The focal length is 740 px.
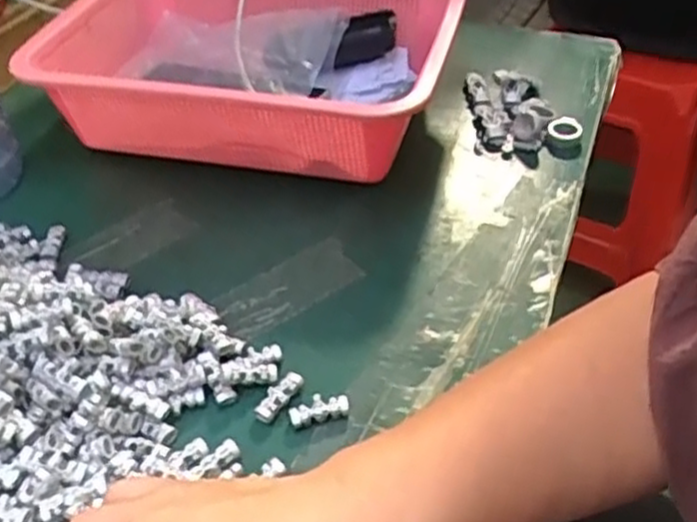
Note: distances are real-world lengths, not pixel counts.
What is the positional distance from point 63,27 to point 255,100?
0.616 ft

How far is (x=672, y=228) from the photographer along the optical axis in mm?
1363

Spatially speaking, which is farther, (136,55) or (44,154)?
(136,55)

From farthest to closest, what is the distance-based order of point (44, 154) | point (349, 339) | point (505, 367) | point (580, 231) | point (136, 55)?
point (580, 231), point (136, 55), point (44, 154), point (349, 339), point (505, 367)

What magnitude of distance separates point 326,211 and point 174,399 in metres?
0.178

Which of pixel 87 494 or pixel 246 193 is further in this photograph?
pixel 246 193

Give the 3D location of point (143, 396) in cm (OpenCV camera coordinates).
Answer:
(-10.3, 6.8, 37.7)

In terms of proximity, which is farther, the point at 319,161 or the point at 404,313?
the point at 319,161

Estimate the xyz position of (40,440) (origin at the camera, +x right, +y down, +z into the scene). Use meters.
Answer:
(-0.144, 0.084, 0.351)

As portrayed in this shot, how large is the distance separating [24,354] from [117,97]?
8.07 inches

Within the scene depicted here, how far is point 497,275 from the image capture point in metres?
0.461

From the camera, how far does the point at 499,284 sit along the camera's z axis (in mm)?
451

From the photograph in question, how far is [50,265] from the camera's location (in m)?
0.469

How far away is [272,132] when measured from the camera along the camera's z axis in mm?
492

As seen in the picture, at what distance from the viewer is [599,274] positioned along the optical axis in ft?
4.557

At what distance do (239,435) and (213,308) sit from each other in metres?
0.088

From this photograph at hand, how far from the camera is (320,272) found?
18.24 inches

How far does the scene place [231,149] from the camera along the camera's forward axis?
52.5 cm

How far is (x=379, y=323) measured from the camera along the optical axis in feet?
1.412

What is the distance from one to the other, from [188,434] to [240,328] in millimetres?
74

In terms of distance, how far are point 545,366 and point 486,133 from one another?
0.281 m

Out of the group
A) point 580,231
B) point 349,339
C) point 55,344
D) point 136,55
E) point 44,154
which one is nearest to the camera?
point 55,344

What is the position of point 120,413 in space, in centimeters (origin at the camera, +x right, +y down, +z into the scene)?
(-11.2, 7.5, 36.8)
